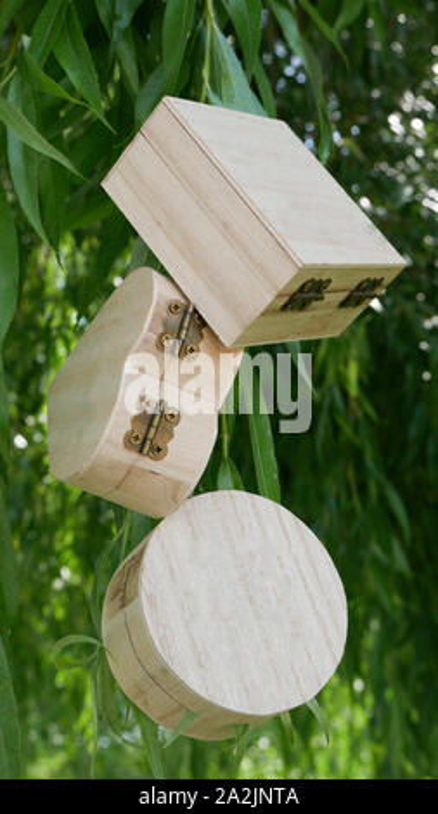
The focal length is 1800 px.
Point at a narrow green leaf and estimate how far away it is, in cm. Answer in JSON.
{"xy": [25, 161], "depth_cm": 61.6}
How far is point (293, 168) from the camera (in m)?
0.560
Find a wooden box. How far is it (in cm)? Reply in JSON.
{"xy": [248, 226], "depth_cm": 52.8}
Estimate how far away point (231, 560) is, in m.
0.554
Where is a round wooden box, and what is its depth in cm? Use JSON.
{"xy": [224, 615], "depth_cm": 54.6}
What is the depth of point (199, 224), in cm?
54.0
